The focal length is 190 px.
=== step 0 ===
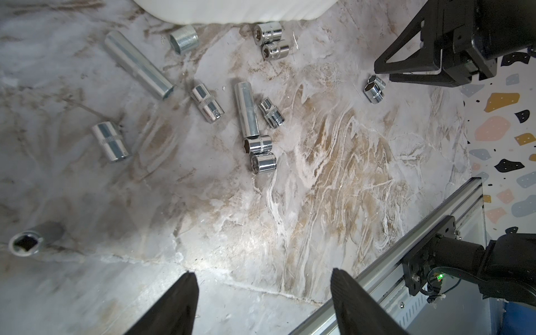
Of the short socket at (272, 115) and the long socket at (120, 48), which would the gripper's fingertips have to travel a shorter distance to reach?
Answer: short socket
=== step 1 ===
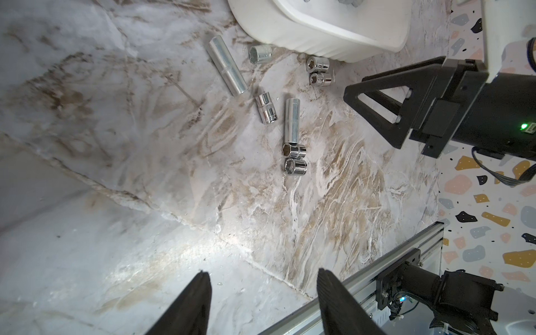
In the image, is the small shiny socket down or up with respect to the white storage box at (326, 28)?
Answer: down
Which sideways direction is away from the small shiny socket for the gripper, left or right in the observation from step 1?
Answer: left
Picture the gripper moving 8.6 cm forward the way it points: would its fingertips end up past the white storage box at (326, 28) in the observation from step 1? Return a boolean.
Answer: False
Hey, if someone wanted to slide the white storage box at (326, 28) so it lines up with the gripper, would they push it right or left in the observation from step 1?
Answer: left
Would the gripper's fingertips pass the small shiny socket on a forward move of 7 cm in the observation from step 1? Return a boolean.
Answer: False
